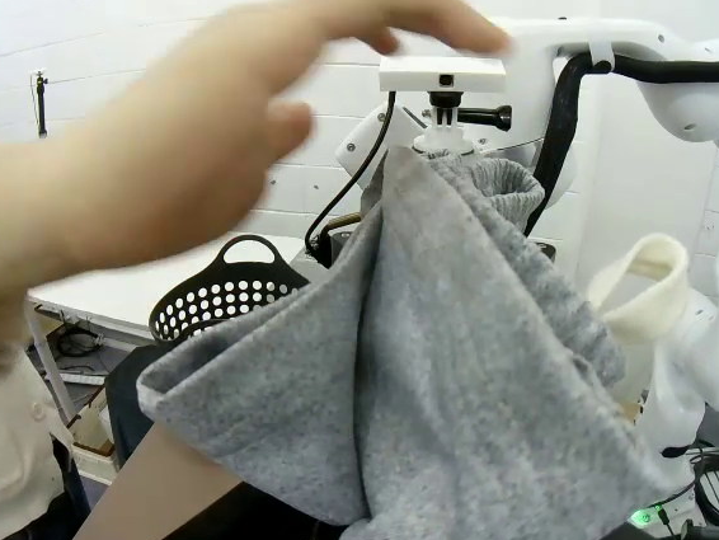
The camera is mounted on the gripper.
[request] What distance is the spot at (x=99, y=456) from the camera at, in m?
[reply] Approximately 1.367m.
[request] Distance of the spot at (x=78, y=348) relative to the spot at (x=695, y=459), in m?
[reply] The distance is about 2.654m.
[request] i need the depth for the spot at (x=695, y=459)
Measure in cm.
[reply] The camera is 72.4cm from the spot at (x=695, y=459).
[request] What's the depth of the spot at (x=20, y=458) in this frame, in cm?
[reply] 41.2cm or so.
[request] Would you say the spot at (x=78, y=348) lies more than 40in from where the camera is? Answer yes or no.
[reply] Yes.
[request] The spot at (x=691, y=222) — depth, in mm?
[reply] Around 1457mm.
